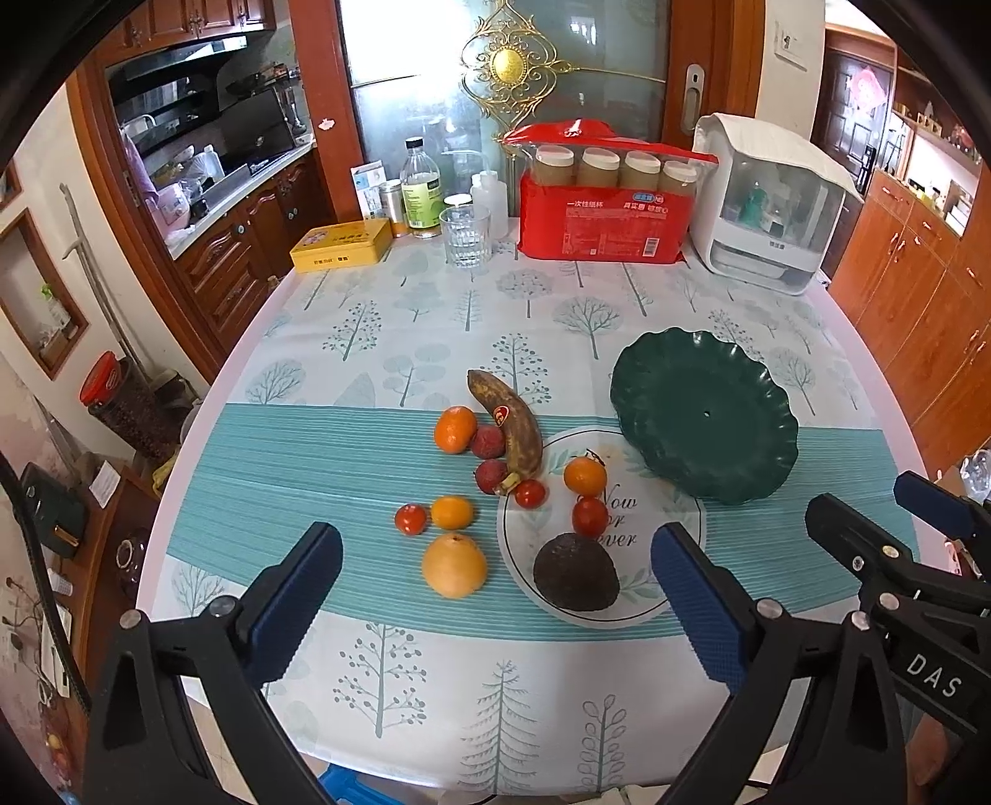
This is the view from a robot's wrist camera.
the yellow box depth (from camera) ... 0.589m
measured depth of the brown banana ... 0.347m
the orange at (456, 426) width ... 0.036m
